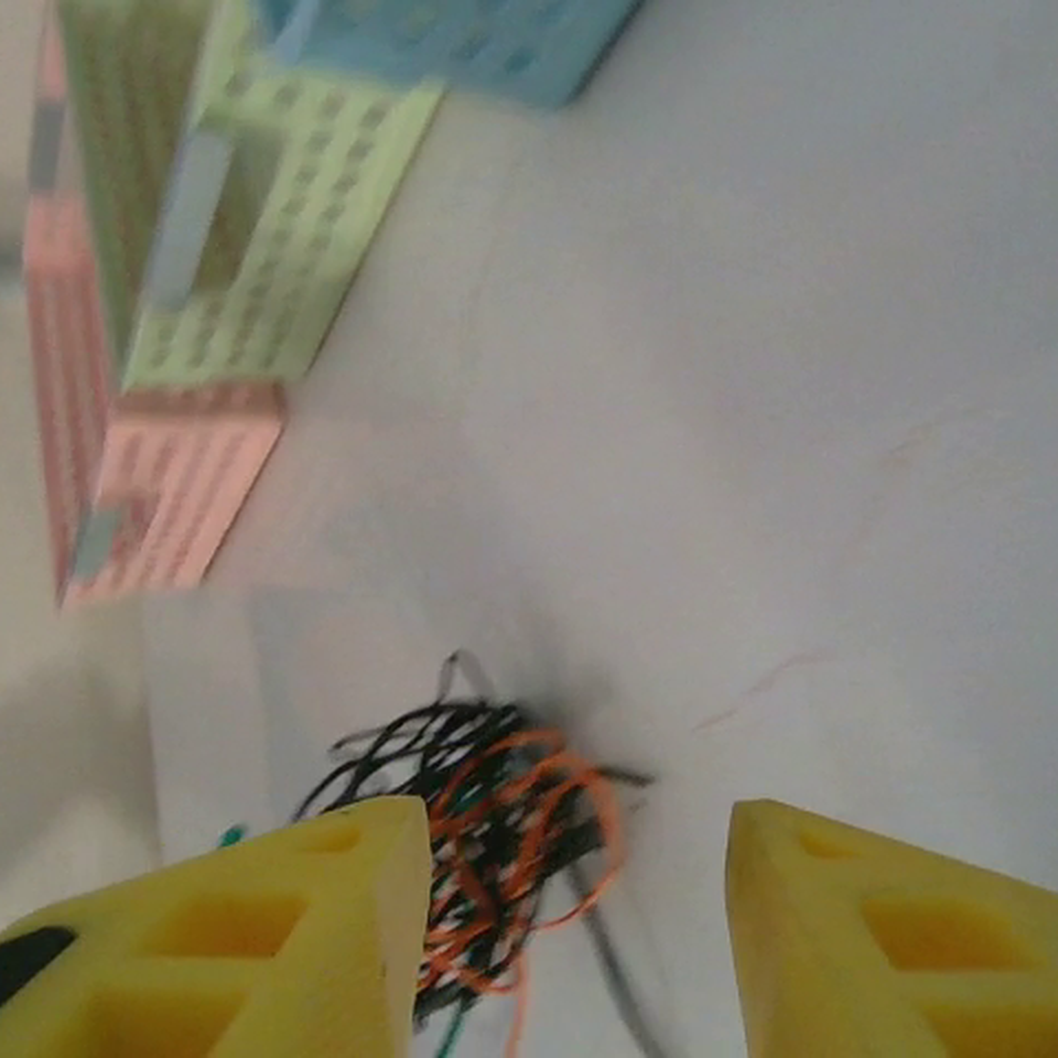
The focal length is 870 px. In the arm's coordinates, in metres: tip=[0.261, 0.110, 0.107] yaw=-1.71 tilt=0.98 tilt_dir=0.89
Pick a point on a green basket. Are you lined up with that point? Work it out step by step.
Green basket: pixel (245, 175)
Where the gripper would land if it went straight down: (1012, 711)
Offset right in the picture ≈ -0.230 m
Offset up in the picture ≈ 0.151 m
Picture right, in the arm's axes = (cos(yaw), sin(yaw)) = (cos(-1.71), sin(-1.71)) = (-0.139, -0.990)
Picture up, in the arm's axes = (-sin(yaw), cos(yaw)) = (0.990, -0.139)
Move = offset right * picture right + offset up * picture up = -0.230 * (-0.139, -0.990) + 0.151 * (0.990, -0.139) = (0.181, 0.207) m
Target = tip + move = (0.261, 0.110) + (0.181, 0.207) = (0.442, 0.317) m
Distance to move = sqrt(0.181^2 + 0.207^2) = 0.275 m
Lined up (within 0.02 m)? 0.275 >= 0.02, so no
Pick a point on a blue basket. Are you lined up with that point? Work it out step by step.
Blue basket: pixel (534, 54)
Where the gripper would land if it went straight down: (1012, 711)
Offset right in the picture ≈ -0.110 m
Offset up in the picture ≈ 0.153 m
Picture right, in the arm's axes = (cos(yaw), sin(yaw)) = (cos(-1.71), sin(-1.71)) = (-0.139, -0.990)
Picture up, in the arm's axes = (-sin(yaw), cos(yaw)) = (0.990, -0.139)
Move = offset right * picture right + offset up * picture up = -0.110 * (-0.139, -0.990) + 0.153 * (0.990, -0.139) = (0.167, 0.088) m
Target = tip + move = (0.261, 0.110) + (0.167, 0.088) = (0.428, 0.198) m
Distance to move = sqrt(0.167^2 + 0.088^2) = 0.189 m
Lined up (within 0.02 m)? 0.189 >= 0.02, so no
